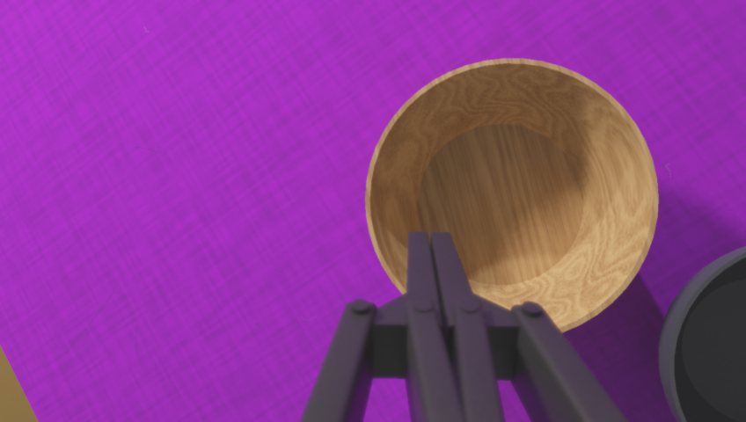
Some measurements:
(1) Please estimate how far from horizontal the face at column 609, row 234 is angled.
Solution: 71 degrees
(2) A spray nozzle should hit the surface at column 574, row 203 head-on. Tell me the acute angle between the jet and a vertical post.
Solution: 0 degrees
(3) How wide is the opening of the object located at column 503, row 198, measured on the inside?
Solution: 0.117 m
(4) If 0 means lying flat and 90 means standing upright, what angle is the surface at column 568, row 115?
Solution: 71 degrees
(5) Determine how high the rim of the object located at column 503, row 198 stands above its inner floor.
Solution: 0.048 m
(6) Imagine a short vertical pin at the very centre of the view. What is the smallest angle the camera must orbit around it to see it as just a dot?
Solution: 11 degrees
